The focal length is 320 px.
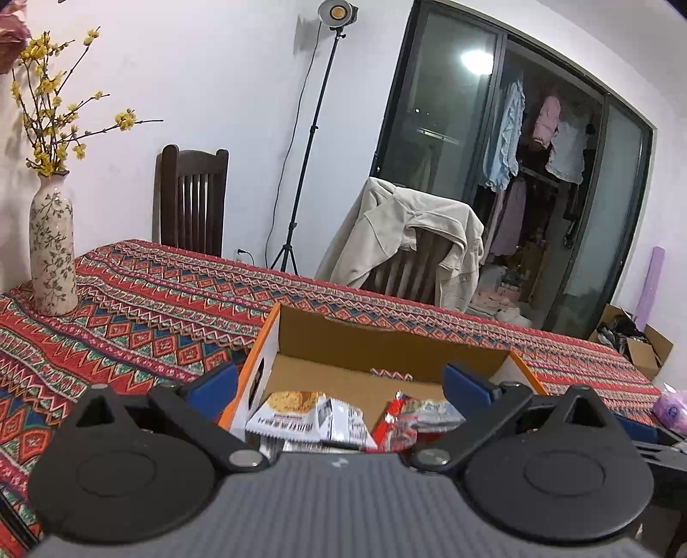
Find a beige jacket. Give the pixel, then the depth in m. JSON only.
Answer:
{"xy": [404, 241], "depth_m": 1.175}

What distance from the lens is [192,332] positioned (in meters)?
0.389

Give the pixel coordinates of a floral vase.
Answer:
(52, 253)

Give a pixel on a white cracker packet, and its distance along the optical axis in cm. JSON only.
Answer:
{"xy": [309, 414], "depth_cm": 26.6}

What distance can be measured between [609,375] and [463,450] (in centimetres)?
79.3

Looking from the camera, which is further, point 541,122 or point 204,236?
point 541,122

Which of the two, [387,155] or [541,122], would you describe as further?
[541,122]

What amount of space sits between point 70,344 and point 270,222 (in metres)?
1.527

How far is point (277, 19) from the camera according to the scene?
3.419ft

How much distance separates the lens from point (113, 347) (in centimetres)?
30.9

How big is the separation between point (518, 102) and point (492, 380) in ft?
8.794

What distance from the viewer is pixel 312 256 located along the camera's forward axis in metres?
1.913

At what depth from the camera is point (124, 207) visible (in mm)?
600

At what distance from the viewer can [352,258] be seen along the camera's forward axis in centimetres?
116.2

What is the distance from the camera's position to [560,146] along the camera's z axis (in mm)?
2295

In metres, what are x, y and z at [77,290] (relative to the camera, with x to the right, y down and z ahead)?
(-0.417, 0.008, 0.381)

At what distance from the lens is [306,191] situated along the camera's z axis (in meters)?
1.763

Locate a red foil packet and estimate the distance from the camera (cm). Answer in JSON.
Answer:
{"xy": [397, 423], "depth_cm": 29.6}

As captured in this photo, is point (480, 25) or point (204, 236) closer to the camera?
point (204, 236)

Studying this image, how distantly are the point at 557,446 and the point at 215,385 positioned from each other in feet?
0.371

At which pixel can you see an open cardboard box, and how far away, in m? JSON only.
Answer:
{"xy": [387, 348], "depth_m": 0.397}

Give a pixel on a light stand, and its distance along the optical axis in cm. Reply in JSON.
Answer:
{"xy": [311, 141], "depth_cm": 164.9}

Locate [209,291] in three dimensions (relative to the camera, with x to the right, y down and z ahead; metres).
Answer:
(-0.223, 0.010, 0.512)
